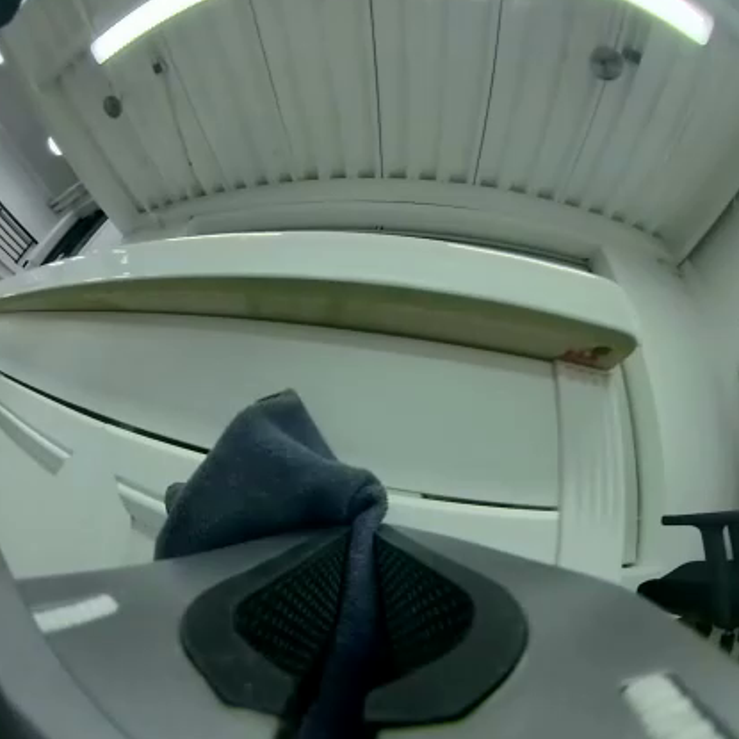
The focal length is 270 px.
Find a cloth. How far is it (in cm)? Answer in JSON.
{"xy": [273, 471], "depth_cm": 10.5}
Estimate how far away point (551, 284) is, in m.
0.126
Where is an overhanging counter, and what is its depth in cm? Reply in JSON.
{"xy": [324, 303], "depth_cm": 14.6}
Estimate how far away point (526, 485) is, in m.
0.120
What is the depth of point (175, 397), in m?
0.147
